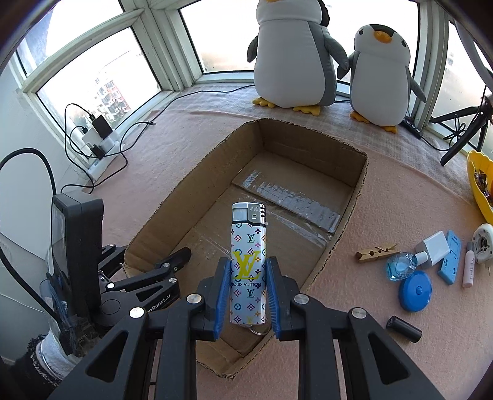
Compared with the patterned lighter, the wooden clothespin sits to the right in the photo.
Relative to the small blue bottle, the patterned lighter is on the left in the image.
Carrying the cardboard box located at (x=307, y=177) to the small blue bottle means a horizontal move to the right in the frame.
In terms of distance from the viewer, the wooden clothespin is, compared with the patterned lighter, farther.
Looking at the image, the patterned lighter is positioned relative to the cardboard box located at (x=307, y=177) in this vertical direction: down.
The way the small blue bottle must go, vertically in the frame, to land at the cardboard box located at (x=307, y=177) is up.
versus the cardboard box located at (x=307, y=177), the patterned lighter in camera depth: closer
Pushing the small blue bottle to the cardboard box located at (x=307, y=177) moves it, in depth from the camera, farther
